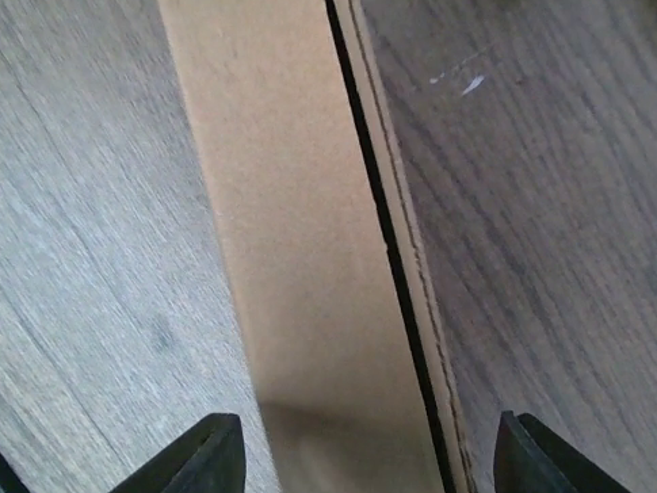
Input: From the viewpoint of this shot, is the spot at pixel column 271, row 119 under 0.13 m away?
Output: Yep
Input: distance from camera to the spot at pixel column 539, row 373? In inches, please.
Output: 9.4 in
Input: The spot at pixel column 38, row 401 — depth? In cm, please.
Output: 23.7 cm
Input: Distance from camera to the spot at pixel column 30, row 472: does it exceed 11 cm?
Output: Yep
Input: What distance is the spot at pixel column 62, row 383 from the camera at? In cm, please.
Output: 23.6 cm
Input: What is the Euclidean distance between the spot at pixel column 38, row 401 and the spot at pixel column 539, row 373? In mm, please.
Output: 225 mm
